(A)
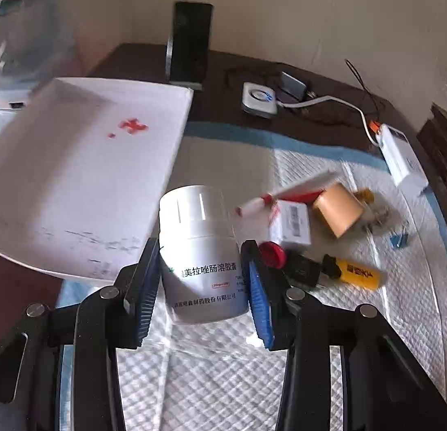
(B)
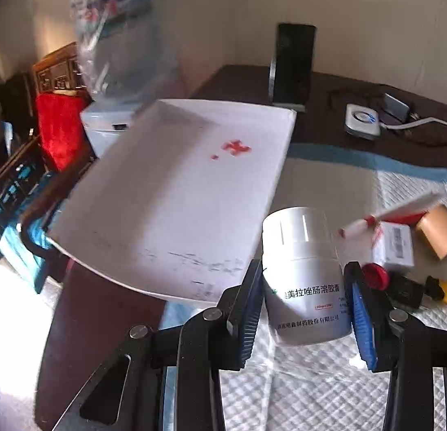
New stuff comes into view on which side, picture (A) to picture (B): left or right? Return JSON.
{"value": "left"}
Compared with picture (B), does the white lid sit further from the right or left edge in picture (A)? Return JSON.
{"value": "right"}
